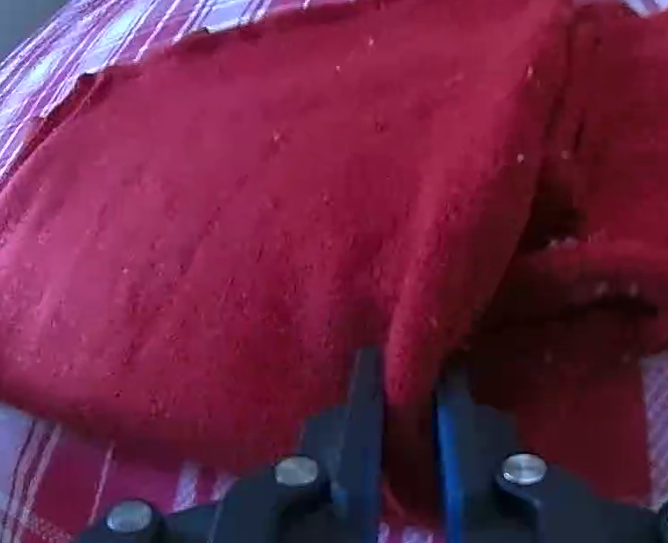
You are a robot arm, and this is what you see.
Question: Given the spot at (45, 85) and the spot at (620, 498), return the one farther from the camera.
Answer: The spot at (45, 85) is further away.

Question: How far is the spot at (144, 85) from me, looking through this camera? I need it in meters.
Answer: Its depth is about 0.312m.

Question: Camera distance of the spot at (36, 539)? I need it in meters.
Answer: The camera is 0.151m from the spot at (36, 539).

Question: Now find how far the spot at (659, 434) is from the spot at (45, 85). I need it in meters.
Answer: Best guess: 0.618m.

